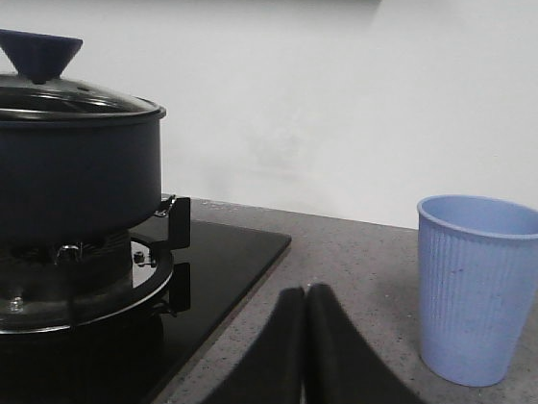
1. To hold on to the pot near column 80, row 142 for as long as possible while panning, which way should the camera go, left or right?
Left
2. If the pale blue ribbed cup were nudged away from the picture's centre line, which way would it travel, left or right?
Right
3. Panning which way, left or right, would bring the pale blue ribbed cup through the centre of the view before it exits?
Right
